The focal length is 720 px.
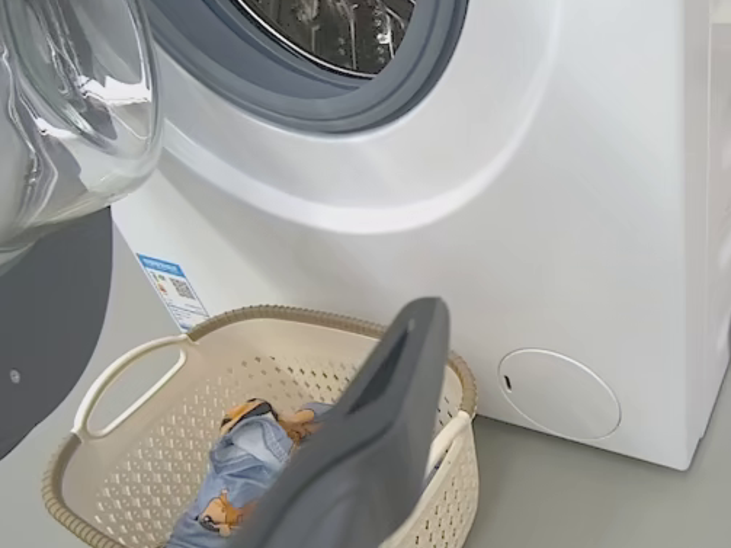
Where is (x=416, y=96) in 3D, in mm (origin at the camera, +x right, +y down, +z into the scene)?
(33, -117, 472)

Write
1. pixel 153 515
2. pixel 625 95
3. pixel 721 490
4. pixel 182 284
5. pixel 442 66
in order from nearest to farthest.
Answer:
pixel 625 95 < pixel 442 66 < pixel 721 490 < pixel 153 515 < pixel 182 284

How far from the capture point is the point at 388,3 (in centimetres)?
60.0

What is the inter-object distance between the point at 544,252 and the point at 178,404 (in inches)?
13.65

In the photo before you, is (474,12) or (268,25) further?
(268,25)

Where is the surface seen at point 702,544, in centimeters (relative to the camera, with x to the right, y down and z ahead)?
(23.9, 19.9, 48.9)

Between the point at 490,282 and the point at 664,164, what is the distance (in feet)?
0.599

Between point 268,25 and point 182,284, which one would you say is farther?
point 182,284

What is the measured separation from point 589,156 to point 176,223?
44.3 centimetres

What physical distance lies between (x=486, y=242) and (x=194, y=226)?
0.317 meters

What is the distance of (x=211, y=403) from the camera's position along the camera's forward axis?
673 mm

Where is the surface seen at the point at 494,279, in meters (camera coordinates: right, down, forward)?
(0.091, 0.005, 0.508)

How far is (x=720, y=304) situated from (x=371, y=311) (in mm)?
287

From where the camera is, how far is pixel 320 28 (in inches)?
23.15

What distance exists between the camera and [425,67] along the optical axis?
0.446 metres

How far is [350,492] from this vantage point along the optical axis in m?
0.076

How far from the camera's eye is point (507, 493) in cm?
58.4

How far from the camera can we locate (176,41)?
1.821 ft

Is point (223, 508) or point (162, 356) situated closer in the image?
point (223, 508)

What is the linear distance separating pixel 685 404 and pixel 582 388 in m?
0.083

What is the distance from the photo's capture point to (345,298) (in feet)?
2.087

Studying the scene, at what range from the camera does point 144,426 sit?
63.9cm

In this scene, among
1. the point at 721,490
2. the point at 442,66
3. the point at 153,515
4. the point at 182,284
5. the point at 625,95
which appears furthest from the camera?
the point at 182,284
